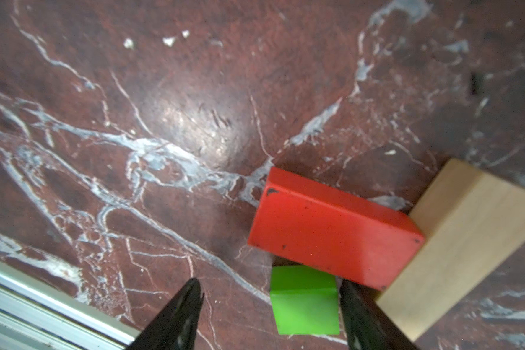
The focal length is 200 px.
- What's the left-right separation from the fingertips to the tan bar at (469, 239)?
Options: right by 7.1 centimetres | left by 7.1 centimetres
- right by 7.1 centimetres
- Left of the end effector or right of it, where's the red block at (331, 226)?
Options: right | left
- right
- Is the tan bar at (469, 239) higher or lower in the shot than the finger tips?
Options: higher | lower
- higher
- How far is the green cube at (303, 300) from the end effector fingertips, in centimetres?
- 1.6 centimetres
